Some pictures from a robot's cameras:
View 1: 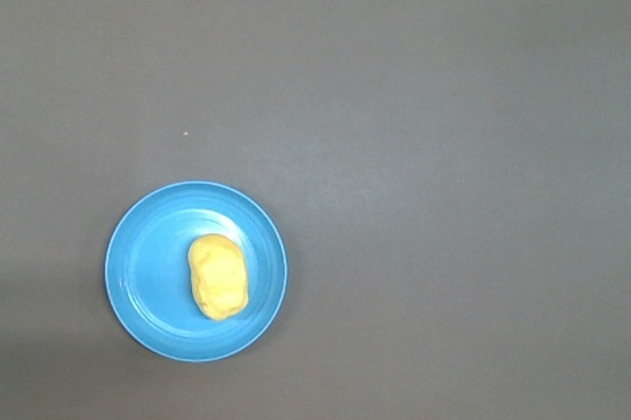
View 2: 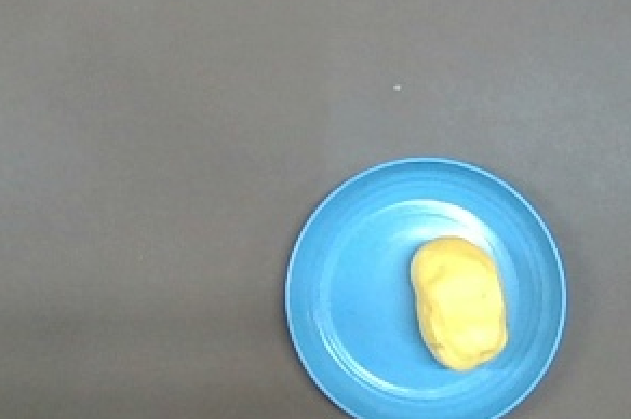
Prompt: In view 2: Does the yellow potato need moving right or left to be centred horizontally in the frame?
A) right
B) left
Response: B

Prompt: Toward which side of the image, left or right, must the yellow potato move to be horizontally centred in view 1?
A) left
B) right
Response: B

